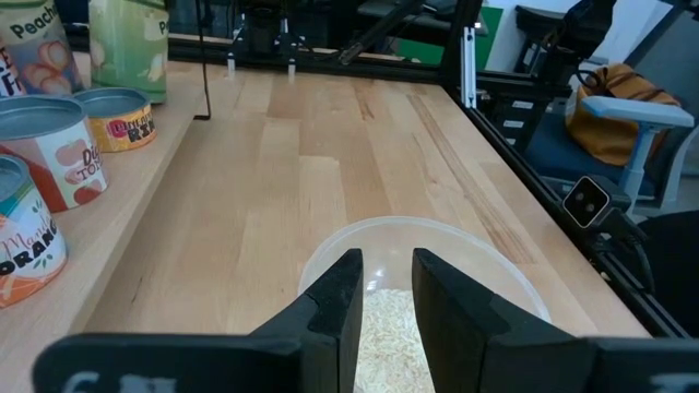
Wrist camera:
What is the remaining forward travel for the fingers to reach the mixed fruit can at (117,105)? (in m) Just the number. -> 0.209
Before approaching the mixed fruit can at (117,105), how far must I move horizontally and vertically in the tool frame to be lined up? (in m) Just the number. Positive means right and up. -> (-0.210, 0.030)
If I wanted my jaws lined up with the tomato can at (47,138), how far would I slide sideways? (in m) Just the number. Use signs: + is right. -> -0.195
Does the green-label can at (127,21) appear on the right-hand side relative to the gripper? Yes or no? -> No
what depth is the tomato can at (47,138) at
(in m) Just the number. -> 0.211
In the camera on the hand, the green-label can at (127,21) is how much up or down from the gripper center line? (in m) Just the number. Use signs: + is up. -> 0.099
